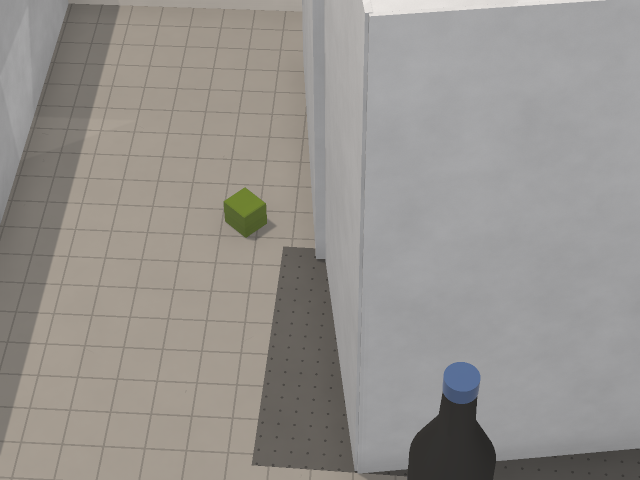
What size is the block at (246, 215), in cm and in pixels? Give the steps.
Physical size ≈ 4.9 cm
Edge pixels: (234, 195), (256, 229)
Apparent size = √((256 − 234)² + (229 − 195)²) = 40 px
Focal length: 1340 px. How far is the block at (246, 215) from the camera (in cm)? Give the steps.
Distance = focal length × physical size ÷ apparent size = 1340 × 4.9 ÷ 40 = 164.2 cm
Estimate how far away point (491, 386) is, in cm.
128.5
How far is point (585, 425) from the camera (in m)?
1.351
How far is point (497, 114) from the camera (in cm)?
102.3
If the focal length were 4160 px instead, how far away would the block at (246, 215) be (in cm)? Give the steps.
Distance = focal length × physical size ÷ apparent size = 4160 × 4.9 ÷ 40 = 509.6 cm
